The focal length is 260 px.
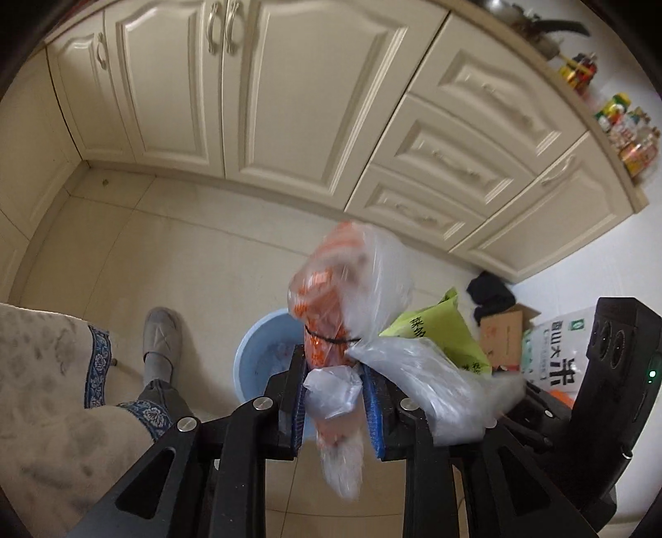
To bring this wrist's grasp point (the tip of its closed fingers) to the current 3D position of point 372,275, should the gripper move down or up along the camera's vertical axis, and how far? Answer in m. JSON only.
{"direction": "up", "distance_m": 0.038}

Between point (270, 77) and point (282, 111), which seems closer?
point (270, 77)

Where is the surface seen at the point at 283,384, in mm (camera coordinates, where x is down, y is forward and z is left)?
(37, 91, 18)

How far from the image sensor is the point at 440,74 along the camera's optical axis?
31.4 centimetres

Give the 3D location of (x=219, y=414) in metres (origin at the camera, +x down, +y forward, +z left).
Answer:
(0.324, 0.549, 0.282)

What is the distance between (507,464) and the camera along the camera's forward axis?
1.90 inches

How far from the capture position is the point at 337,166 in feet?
1.960

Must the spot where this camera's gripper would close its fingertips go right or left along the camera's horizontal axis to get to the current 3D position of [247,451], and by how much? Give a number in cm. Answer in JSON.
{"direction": "left", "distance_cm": 2.2}

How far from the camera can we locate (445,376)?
80 millimetres

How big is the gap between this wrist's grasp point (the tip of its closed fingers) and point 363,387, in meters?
0.035

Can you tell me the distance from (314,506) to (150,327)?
25.45 inches

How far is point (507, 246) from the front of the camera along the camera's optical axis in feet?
2.318

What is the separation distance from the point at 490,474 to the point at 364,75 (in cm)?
53.2

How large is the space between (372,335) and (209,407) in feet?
2.040

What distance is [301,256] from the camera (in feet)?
2.470

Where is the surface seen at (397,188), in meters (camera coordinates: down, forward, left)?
(-0.247, 0.621, -0.168)

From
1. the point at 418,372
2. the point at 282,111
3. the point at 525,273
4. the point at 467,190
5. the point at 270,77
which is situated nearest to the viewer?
the point at 418,372

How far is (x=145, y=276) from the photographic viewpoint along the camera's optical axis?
0.612 meters

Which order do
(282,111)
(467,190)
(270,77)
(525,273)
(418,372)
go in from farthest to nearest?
1. (525,273)
2. (467,190)
3. (282,111)
4. (270,77)
5. (418,372)

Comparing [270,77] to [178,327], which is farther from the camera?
[178,327]

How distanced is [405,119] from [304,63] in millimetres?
230

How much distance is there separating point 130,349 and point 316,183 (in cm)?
69.1

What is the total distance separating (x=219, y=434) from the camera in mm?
67

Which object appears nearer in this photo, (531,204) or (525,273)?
(531,204)

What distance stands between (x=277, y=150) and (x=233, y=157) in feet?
0.448

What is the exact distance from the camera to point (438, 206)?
0.647 metres

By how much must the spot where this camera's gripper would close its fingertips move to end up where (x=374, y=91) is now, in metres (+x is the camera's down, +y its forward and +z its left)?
(-0.398, 0.257, -0.079)
